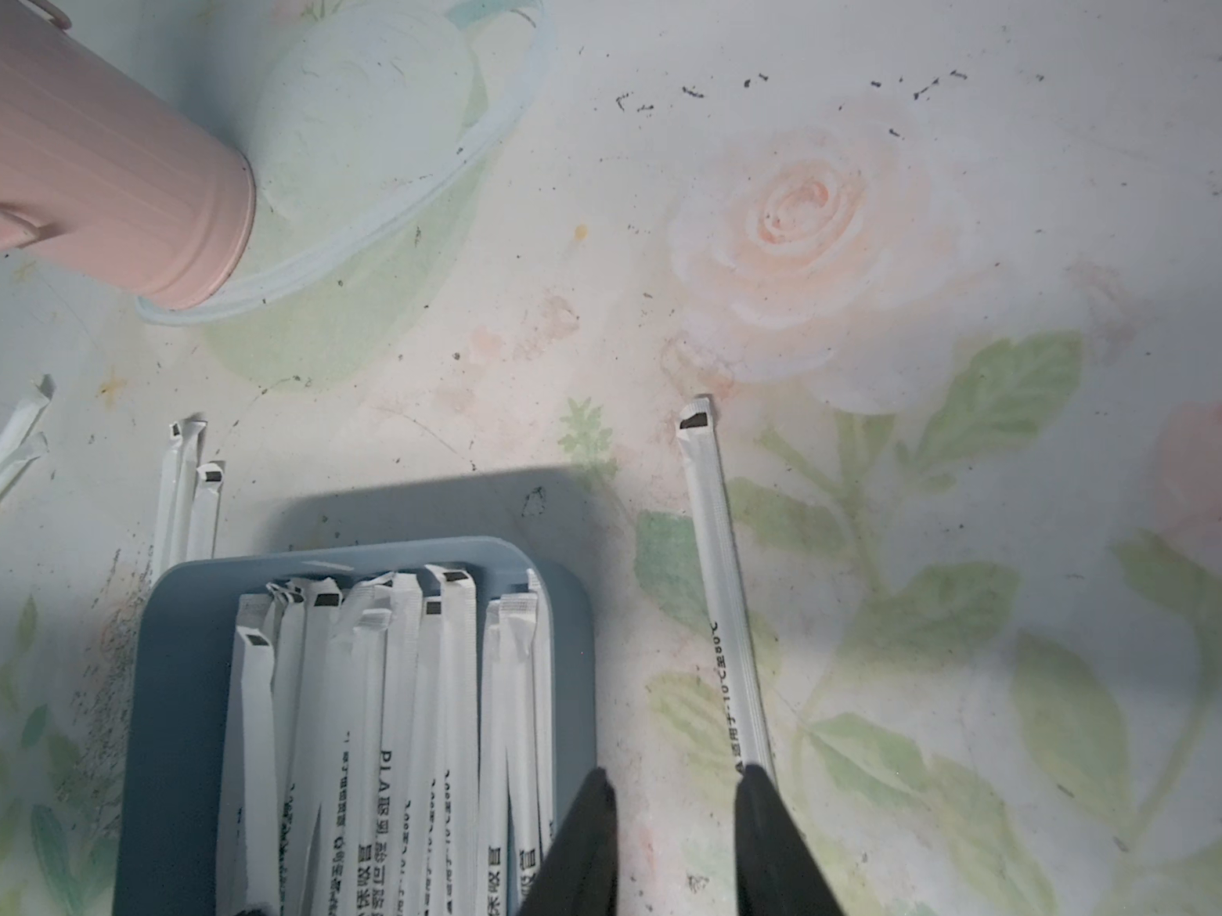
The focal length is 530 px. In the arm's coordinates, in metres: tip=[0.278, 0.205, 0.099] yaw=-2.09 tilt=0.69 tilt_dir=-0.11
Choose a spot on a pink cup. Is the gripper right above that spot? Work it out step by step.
Pink cup: at (52, 158)
Going straight down, the gripper lands at: (747, 691)
Offset right in the image: about -0.270 m
Offset up in the image: about 0.192 m
Image right, in the arm's axes = (cos(yaw), sin(yaw)) = (cos(-2.09), sin(-2.09)) = (-0.496, -0.868)
Image up, in the arm's axes = (-sin(yaw), cos(yaw)) = (0.868, -0.496)
Move = offset right * image right + offset up * image up = -0.270 * (-0.496, -0.868) + 0.192 * (0.868, -0.496) = (0.301, 0.139) m
Goal = tip + move = (0.278, 0.205) + (0.301, 0.139) = (0.579, 0.344) m
Distance to move = sqrt(0.301^2 + 0.139^2) = 0.332 m
Lined up (within 0.02 m)? 0.332 >= 0.02, so no
